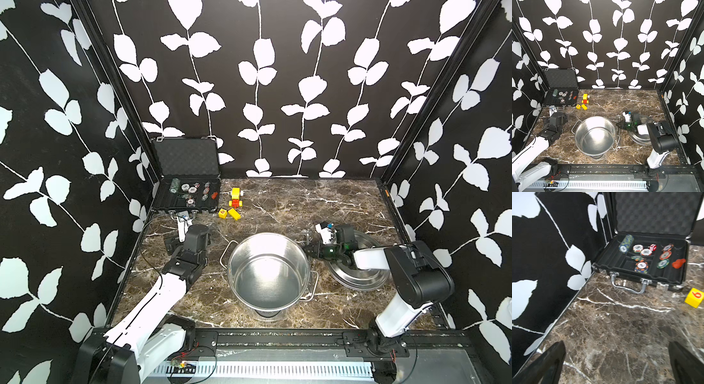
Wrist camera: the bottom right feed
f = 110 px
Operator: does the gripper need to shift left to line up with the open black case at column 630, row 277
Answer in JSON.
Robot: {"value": false}
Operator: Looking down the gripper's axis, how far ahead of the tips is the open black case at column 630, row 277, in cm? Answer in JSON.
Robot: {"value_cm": 23.7}
